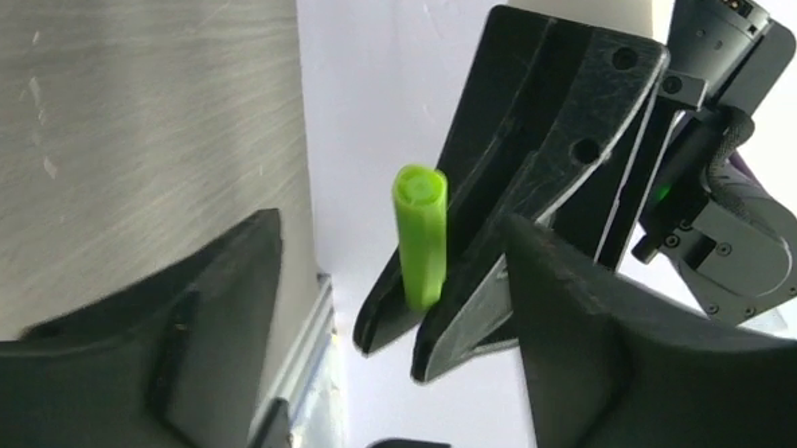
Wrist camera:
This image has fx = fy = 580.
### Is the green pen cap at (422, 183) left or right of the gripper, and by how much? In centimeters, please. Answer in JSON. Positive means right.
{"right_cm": 0.7}

